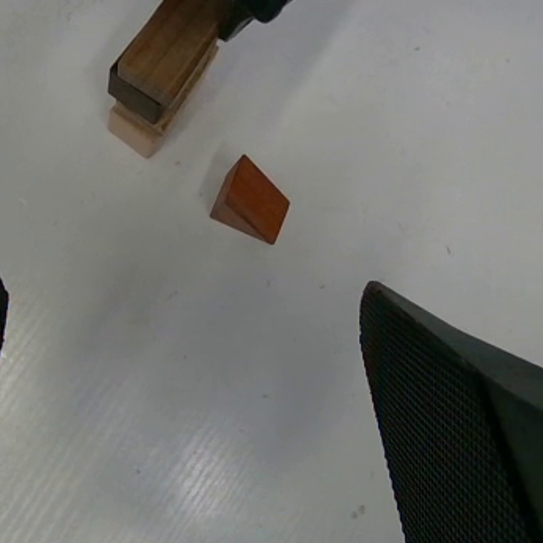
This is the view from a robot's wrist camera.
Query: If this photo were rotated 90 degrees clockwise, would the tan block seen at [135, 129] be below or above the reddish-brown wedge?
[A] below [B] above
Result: B
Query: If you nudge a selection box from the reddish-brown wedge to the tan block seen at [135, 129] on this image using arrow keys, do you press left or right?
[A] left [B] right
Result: A
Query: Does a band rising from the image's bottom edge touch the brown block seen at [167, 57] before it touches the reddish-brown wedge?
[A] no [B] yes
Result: A
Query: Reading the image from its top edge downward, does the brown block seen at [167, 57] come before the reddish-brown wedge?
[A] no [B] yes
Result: B
